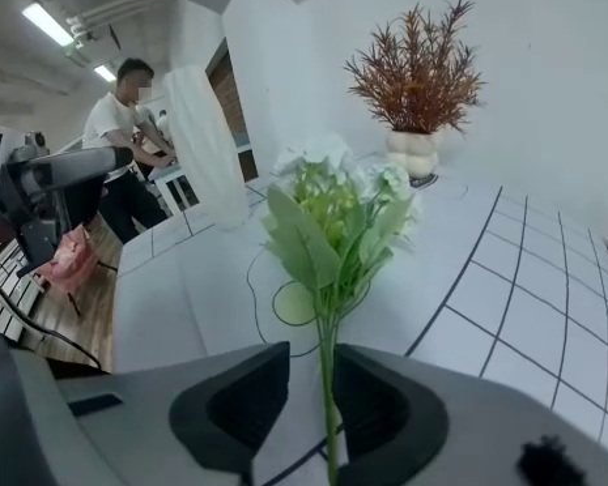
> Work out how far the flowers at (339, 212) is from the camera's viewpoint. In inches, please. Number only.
5.8
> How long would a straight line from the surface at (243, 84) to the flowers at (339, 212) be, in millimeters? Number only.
1037
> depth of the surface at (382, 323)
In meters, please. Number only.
0.140
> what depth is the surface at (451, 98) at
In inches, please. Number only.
8.3
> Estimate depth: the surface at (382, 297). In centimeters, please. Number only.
15.8
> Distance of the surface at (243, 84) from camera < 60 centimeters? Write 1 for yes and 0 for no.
0
